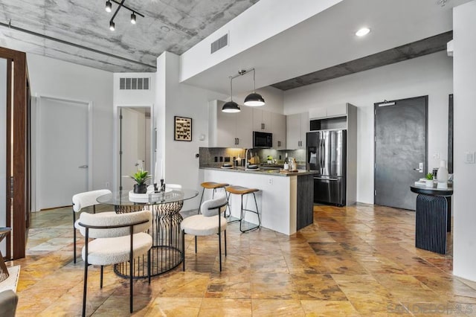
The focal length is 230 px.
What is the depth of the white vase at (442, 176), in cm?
290.2
